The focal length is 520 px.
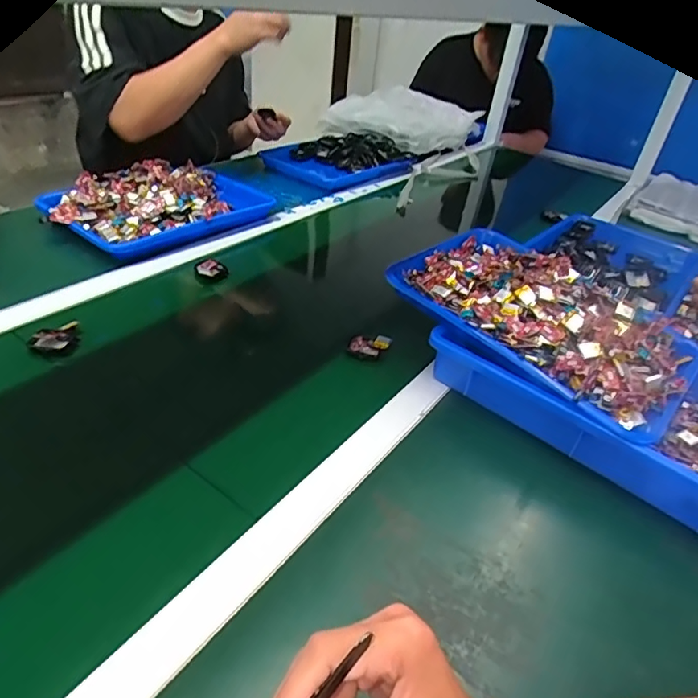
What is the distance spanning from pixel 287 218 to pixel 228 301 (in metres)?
0.39

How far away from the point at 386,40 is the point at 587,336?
6.379 feet

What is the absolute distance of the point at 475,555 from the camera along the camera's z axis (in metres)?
0.44

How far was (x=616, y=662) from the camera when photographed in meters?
0.38

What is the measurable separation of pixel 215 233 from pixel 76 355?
334 millimetres

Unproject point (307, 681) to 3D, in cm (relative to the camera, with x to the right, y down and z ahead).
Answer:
(-1.9, 15.6, 24.5)

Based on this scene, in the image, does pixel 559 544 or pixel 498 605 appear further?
pixel 559 544

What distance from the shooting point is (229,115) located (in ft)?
4.11

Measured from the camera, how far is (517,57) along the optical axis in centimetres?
143.6

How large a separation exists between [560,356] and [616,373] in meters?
0.06

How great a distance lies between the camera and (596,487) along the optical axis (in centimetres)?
52.0

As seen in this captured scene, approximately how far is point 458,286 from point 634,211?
2.566 ft

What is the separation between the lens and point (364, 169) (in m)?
1.19

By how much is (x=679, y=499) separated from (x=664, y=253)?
64.6 centimetres

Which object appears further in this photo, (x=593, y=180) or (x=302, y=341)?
(x=302, y=341)

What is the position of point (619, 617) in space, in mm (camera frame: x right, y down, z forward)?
(215, 213, 413)

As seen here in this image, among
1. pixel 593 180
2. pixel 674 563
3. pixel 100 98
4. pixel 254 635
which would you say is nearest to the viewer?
pixel 254 635

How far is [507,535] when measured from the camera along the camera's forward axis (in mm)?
455

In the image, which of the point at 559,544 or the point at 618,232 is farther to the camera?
the point at 618,232

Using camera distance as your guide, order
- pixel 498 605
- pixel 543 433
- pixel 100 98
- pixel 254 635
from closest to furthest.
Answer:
pixel 254 635, pixel 498 605, pixel 543 433, pixel 100 98

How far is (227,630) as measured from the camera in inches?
14.25

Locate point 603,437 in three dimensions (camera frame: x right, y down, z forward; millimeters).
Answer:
(239, 84, 489)

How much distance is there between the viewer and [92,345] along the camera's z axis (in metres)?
0.61
